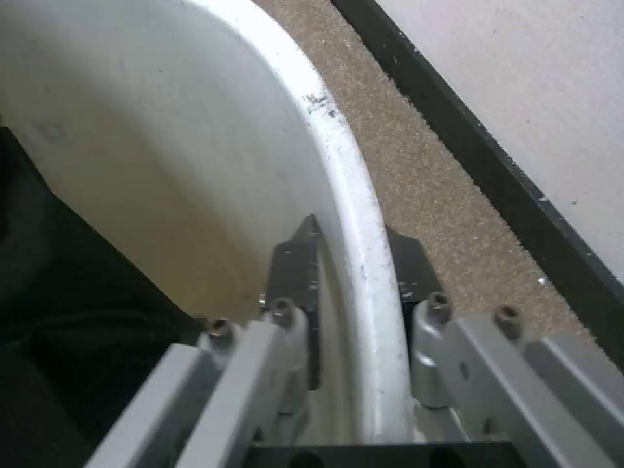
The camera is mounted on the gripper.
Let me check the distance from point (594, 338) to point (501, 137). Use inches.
6.8
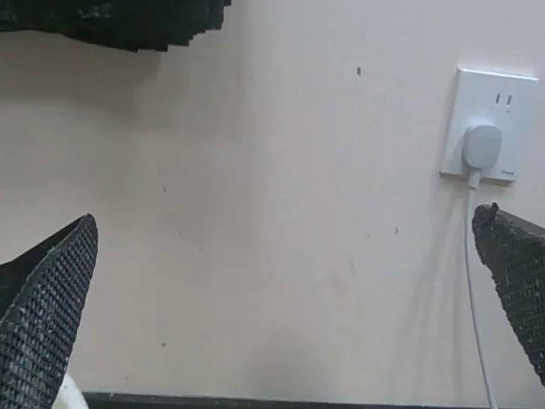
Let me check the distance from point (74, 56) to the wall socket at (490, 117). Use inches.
17.5
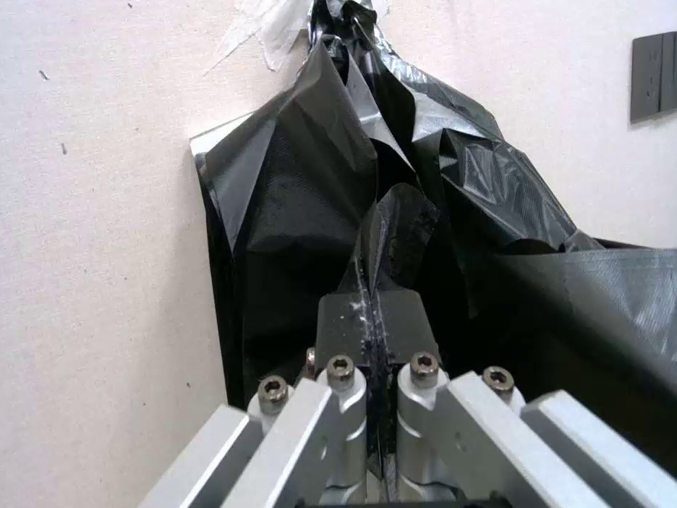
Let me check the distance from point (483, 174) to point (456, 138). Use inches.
0.5
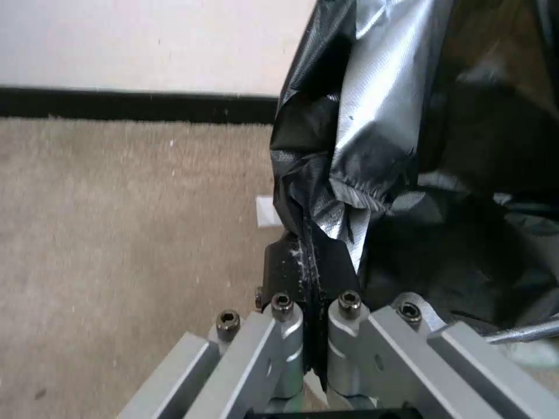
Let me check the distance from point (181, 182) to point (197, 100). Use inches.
5.4
